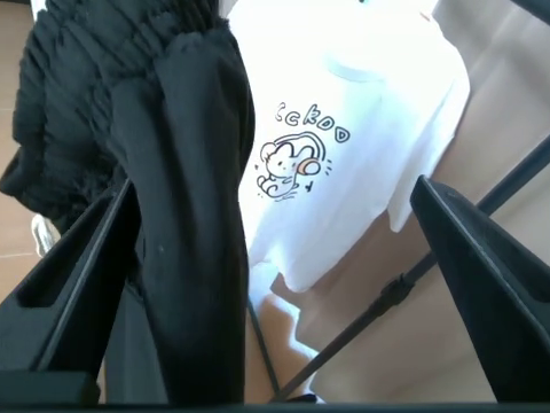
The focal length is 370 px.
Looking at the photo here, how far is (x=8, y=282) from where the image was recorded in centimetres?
112.1

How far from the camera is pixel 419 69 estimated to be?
656 millimetres

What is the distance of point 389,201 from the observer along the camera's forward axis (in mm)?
763

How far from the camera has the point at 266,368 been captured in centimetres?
127.4

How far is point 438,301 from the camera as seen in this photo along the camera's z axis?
0.82 meters

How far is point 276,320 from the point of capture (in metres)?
1.38

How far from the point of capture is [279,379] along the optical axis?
4.096 ft

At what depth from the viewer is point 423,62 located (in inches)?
25.58
